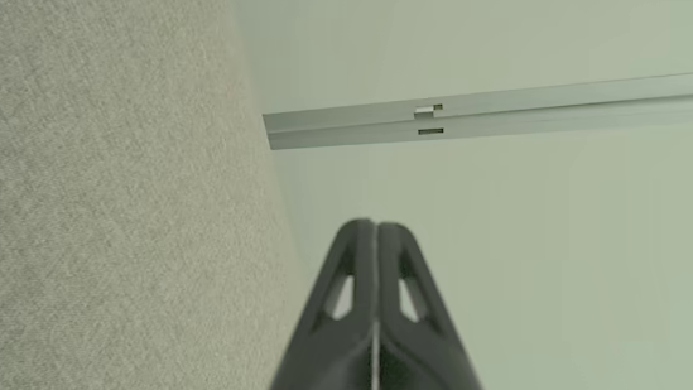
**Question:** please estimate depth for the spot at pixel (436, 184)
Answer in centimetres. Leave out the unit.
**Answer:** 84.3

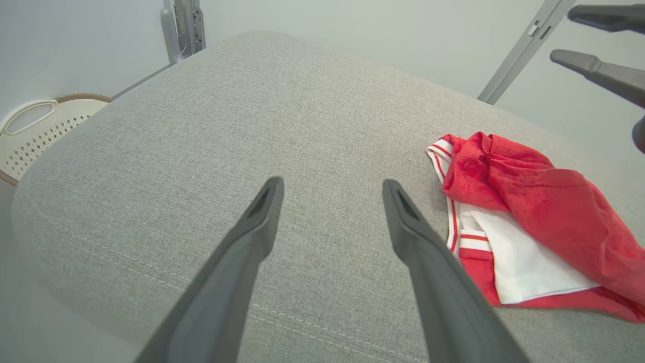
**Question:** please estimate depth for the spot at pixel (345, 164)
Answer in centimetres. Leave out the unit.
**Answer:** 25.5

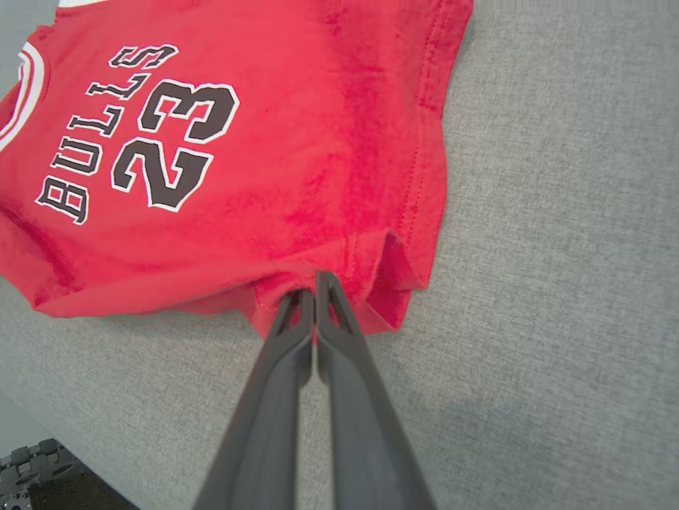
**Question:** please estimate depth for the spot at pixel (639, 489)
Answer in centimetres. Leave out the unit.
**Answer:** 12.1

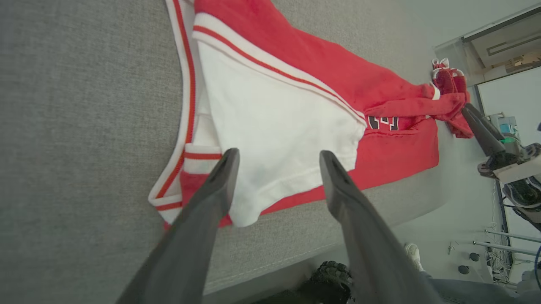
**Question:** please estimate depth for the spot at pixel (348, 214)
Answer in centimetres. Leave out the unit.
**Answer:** 7.3

